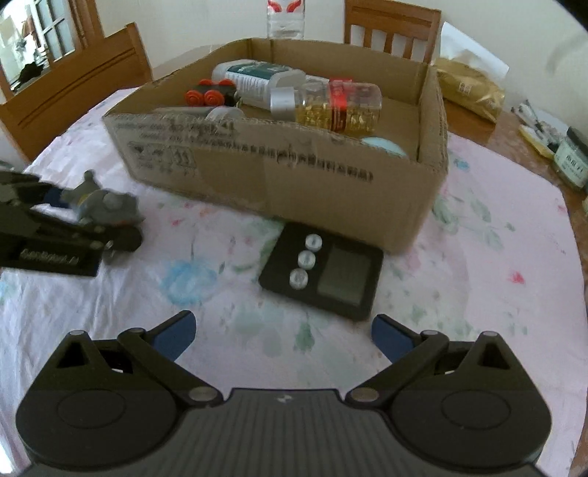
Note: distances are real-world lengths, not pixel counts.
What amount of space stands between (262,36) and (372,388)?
56.64 inches

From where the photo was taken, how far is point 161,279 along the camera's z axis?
17.4 centimetres

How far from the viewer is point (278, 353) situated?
0.477 ft

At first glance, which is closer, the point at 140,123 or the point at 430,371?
the point at 430,371

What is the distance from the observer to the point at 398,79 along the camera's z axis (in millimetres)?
269

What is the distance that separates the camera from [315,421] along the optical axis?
47mm

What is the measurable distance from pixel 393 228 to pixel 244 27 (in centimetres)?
139.4

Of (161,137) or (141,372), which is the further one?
(161,137)

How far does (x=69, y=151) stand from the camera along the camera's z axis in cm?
29.0

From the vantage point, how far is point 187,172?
0.188m

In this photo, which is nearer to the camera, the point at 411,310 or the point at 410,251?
the point at 411,310

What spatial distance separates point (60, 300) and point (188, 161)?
15.5 cm

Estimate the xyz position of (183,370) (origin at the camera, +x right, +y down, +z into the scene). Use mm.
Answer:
(-27, 32, 65)

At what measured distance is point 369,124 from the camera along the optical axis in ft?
0.690

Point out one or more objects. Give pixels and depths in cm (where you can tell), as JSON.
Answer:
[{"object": "black digital timer", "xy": [323, 273], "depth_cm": 16.4}, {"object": "water bottle", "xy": [287, 18]}, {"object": "cardboard box", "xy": [294, 184], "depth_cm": 15.7}, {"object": "gold bag", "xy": [470, 88], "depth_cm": 28.5}]

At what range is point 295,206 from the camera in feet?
0.568

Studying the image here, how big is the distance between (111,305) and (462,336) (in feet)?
0.776

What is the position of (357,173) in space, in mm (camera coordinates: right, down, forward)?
(37, -40, 132)
